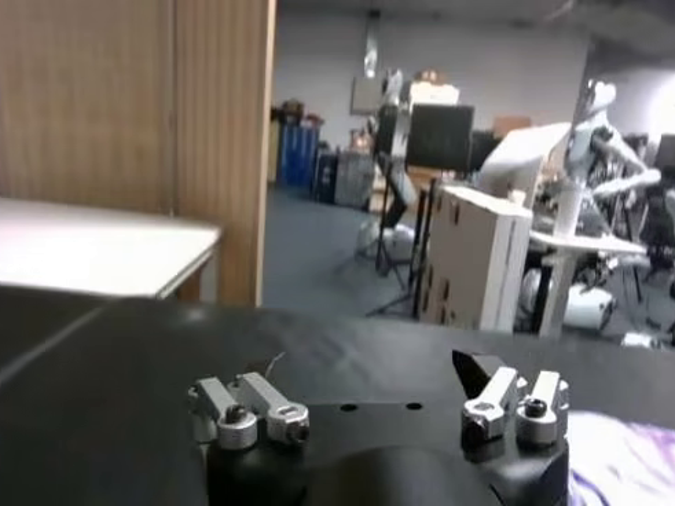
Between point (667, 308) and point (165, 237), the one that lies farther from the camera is point (667, 308).
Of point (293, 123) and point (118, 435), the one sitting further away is point (293, 123).
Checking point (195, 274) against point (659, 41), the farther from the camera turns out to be point (659, 41).
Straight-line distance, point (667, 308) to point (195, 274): 11.9 feet.
